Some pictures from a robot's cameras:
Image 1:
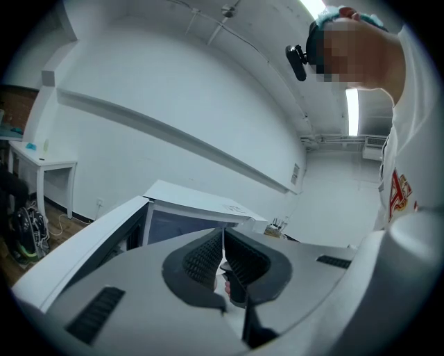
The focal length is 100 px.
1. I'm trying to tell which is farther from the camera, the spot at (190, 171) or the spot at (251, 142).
the spot at (251, 142)
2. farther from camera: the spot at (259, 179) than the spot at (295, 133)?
no
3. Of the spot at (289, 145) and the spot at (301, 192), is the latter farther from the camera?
yes
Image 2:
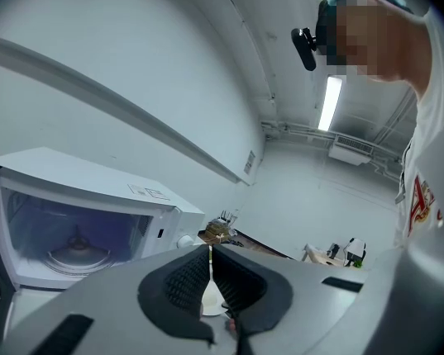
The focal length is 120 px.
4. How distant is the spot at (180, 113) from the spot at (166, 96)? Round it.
approx. 0.2 metres
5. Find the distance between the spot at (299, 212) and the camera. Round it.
approx. 2.9 metres
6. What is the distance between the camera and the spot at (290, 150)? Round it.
approx. 3.3 metres
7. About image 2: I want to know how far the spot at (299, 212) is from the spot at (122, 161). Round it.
approx. 3.7 metres
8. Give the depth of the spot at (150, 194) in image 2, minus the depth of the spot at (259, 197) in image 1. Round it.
-1.8 metres
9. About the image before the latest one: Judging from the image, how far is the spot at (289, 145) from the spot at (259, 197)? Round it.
approx. 1.5 metres
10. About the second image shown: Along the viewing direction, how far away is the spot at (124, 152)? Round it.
approx. 1.0 metres
